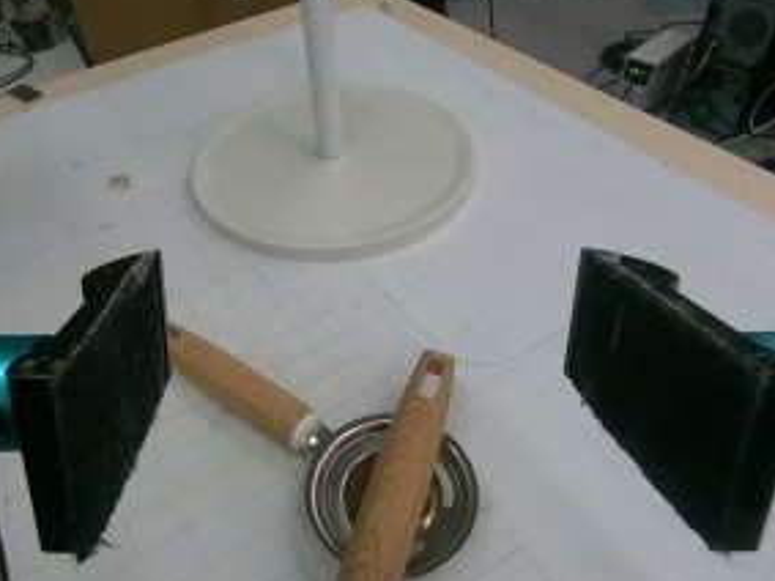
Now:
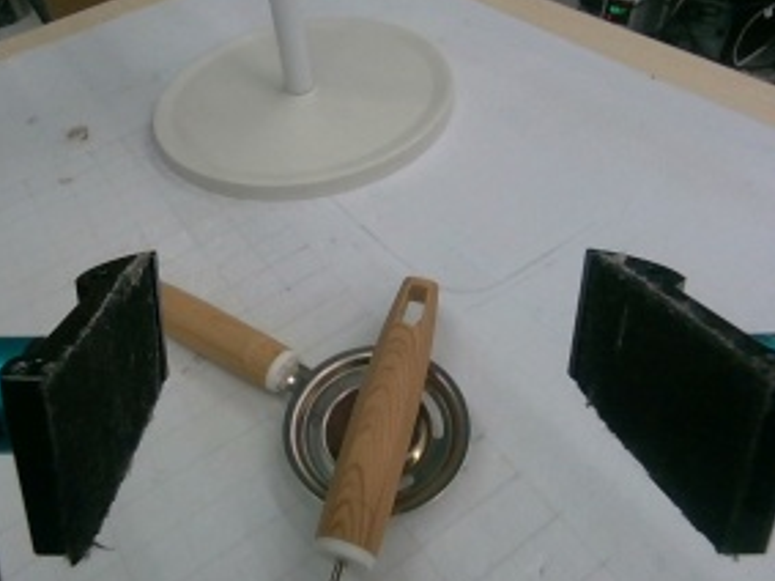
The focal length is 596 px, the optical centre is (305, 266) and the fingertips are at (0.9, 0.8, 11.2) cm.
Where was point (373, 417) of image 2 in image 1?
[390, 485]
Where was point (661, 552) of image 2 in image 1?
out of view
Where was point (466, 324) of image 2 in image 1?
[479, 396]
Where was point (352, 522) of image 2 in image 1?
out of view
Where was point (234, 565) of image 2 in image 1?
out of view
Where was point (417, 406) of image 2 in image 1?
[431, 475]
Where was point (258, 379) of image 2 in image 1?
[283, 438]
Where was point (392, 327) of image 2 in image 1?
[411, 399]
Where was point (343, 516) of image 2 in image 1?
[358, 579]
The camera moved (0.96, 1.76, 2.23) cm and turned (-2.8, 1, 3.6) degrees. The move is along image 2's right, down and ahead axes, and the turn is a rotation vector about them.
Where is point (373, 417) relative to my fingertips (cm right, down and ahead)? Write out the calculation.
In image 1: (390, 485)
Lens distortion: small
With the camera's turn undone = (390, 485) rotated by (2.8, -1, -3.6) degrees = (391, 447)
Parallax in y = 447 − 417 = 30 px
Pixels from centre = 447 − 266 = 181 px
Depth = (focal length × move down − pixels from centre × move ahead) / parallax = (596 × 1.76 − 181 × 2.23) / 30 = (1048.96 − 403.63) / 30 = 645.33 / 30 = 21.5 cm
Right of the camera = (x − centre x) × depth / focal length = (373 − 305) × 21.5 / 596 = 2.5 cm
Down from the camera = (y − centre y) × depth / focal length = (417 − 266) × 21.5 / 596 = 5.4 cm
From the fingertips = (right, down, depth) − fingertips = (2.5, 5.4, 21.5) − (0.9, 0.8, 11.2) = (1.6, 4.6, 10.3) cm
Between the fingers? no
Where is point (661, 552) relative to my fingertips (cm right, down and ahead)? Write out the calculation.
In image 1: out of view, so can't triangulate
Depth ≈ 19.8 cm
Right of the camera ≈ 12.0 cm
Down from the camera ≈ 9.6 cm
From the fingertips = (right, down, depth) − fingertips = (12.0, 9.6, 19.8) − (0.9, 0.8, 11.2) = (11.1, 8.8, 8.6) cm
Between the fingers? no
